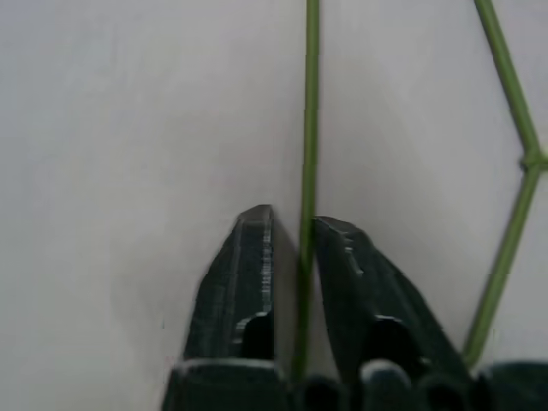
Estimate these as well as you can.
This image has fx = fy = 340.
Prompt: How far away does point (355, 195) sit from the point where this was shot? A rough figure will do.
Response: 11 cm

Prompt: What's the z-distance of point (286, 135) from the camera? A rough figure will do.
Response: 11 cm

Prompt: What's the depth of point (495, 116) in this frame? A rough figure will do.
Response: 12 cm

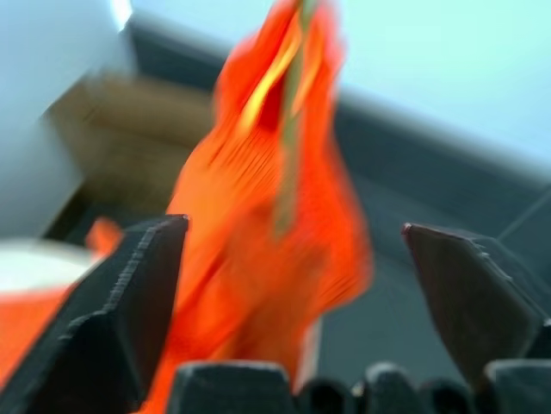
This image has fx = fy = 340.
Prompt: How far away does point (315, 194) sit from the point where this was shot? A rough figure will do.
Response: 12 cm

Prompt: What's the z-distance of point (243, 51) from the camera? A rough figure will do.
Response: 13 cm

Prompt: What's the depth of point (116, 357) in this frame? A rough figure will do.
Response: 6 cm

